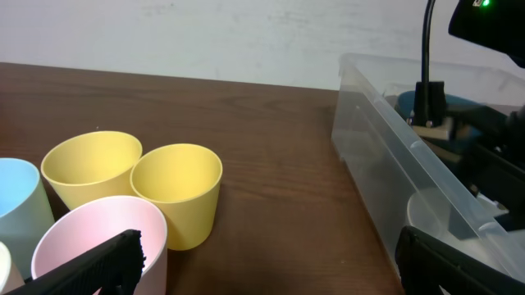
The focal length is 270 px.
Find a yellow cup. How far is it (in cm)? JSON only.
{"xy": [177, 172], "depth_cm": 27.4}
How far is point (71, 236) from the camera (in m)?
0.19
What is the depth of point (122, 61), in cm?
57.1
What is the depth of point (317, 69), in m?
0.59
